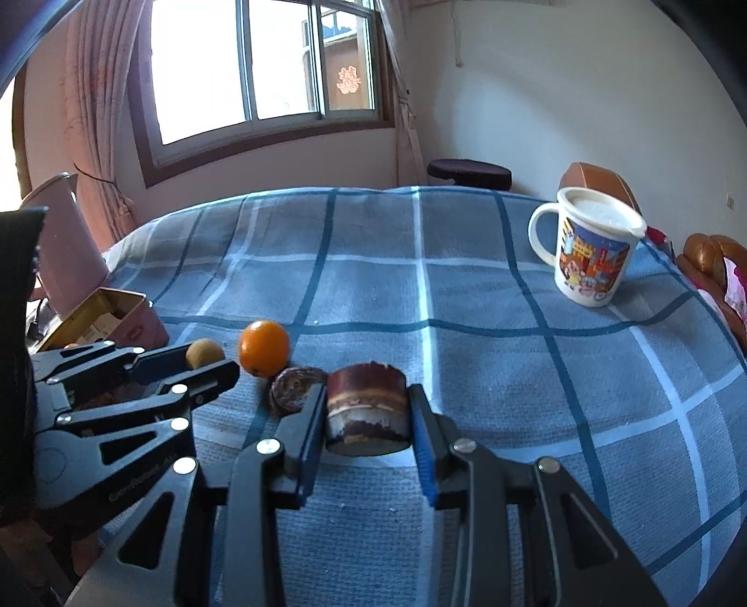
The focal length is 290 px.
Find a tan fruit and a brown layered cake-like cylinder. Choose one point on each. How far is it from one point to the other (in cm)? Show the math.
Tan fruit: at (204, 354), depth ≈ 14.9 cm
Brown layered cake-like cylinder: at (365, 407), depth ≈ 9.7 cm
Offset in the image plane ≈ 9.5 cm
Depth offset = 14.9 - 9.7 = 5.2 cm
Distance = √(offset in the image plane² + depth offset²) = √(9.5² + 5.2²) = 10.8 cm
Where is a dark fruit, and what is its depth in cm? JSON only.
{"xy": [294, 388], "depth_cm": 15.1}
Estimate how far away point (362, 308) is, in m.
0.24
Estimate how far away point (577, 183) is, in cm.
91.1
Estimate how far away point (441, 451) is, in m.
0.07
